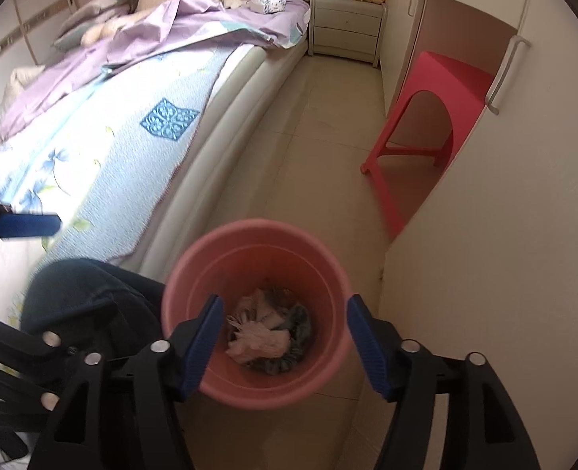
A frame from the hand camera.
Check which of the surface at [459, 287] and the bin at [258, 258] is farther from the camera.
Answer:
That's the bin at [258, 258].
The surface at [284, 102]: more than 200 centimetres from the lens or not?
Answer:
No.
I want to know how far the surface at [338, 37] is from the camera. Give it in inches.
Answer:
Around 42.5 inches.
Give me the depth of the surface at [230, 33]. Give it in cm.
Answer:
That's 48.6 centimetres.
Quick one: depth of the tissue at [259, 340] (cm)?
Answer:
The tissue at [259, 340] sits about 43.3 centimetres away.
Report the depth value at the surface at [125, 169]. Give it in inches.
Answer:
I'd say 13.3 inches.
